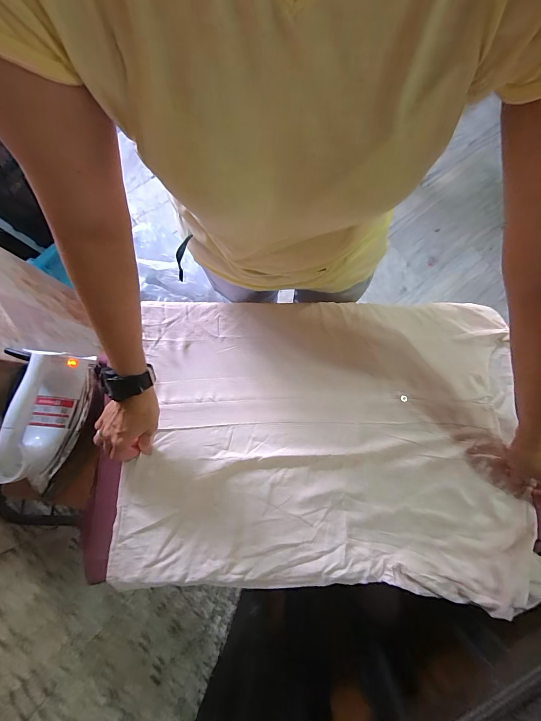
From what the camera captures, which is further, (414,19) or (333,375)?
(333,375)

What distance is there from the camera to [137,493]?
0.52 meters

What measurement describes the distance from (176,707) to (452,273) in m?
1.66

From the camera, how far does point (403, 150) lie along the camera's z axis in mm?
236

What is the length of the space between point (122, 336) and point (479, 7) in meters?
0.42

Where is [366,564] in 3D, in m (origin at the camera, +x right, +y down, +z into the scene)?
(0.152, 0.319, 0.474)

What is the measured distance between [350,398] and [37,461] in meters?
0.51

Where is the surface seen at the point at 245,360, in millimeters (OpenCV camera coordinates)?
(-42, 1, 569)

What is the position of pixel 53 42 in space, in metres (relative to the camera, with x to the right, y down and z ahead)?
(-0.116, -0.171, 0.181)

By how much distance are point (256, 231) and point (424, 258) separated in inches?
53.25

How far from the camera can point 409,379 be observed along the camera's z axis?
54.4 centimetres

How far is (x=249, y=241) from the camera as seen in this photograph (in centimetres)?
36.4

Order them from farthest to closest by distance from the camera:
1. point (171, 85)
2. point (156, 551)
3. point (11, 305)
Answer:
point (11, 305), point (156, 551), point (171, 85)

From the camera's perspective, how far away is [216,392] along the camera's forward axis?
0.55 metres

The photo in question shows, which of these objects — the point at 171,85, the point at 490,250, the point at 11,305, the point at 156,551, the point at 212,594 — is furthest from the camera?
the point at 490,250

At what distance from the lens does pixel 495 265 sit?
132.0 centimetres

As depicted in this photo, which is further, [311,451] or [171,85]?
[311,451]

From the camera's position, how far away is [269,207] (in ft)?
0.94

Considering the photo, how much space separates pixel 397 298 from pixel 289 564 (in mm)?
1278

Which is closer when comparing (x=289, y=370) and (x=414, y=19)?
(x=414, y=19)

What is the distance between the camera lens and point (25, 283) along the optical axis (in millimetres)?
802

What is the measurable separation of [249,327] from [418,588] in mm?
503

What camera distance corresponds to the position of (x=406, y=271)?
143.2 cm
